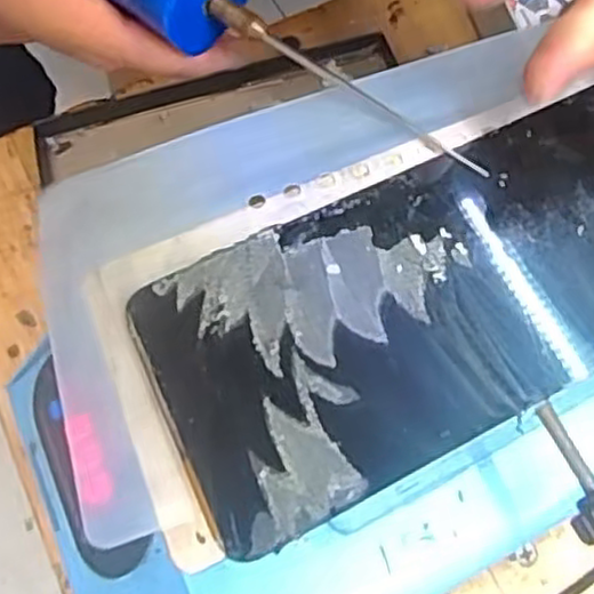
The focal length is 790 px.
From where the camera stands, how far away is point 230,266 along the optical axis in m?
0.21

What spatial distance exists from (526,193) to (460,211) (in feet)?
0.06

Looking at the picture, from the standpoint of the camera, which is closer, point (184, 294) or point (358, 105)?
point (184, 294)

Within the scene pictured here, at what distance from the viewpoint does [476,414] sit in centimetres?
19.1

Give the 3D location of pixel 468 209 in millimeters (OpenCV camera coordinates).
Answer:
(47, -24, 211)

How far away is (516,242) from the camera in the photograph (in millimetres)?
207

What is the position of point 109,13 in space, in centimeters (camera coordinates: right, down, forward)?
(-5.6, -8.6, 24.1)

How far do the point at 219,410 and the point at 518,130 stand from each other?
0.11 metres

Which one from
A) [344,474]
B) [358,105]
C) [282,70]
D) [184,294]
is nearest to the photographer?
[344,474]

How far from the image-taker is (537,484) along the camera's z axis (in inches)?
9.31

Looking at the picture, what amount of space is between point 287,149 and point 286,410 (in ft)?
0.25

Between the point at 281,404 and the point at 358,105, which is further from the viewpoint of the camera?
the point at 358,105

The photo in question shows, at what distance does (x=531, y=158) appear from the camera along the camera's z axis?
0.22 m

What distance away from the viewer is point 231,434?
194 millimetres

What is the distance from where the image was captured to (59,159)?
386mm

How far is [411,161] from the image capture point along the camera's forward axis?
0.22m

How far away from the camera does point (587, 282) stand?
20.1 cm

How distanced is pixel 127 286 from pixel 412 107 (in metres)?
0.10

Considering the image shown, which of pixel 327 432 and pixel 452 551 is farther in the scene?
pixel 452 551

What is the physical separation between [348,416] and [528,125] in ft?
0.32

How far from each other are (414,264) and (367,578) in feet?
0.30

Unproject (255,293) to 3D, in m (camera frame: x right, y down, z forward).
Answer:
(-0.010, -0.001, 0.207)

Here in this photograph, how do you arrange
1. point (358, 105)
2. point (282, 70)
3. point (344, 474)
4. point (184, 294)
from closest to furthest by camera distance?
point (344, 474) → point (184, 294) → point (358, 105) → point (282, 70)
